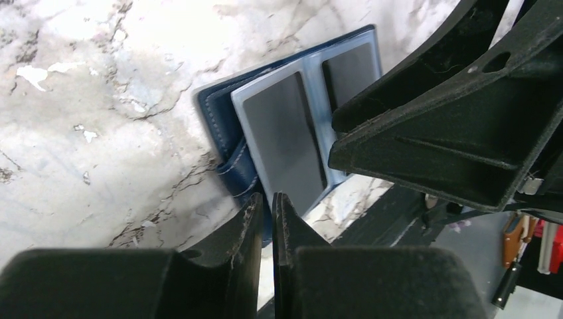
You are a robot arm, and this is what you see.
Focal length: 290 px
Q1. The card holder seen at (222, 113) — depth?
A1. 15.2 centimeters.

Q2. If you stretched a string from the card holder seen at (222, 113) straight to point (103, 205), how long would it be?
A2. 7.0 centimeters.

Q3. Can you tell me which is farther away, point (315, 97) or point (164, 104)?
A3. Point (315, 97).

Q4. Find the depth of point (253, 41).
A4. 16.1 centimeters.

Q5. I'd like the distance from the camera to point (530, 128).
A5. 11.1 centimeters.

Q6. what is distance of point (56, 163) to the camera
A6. 11.4 centimeters.

